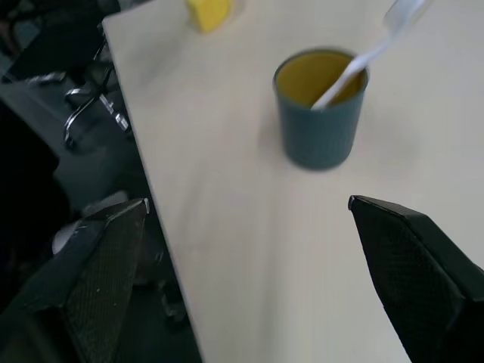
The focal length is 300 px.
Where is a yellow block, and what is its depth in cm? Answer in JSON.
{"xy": [209, 14], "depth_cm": 47.7}
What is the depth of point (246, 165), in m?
0.331
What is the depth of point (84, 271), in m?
0.060
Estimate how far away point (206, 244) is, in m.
0.291
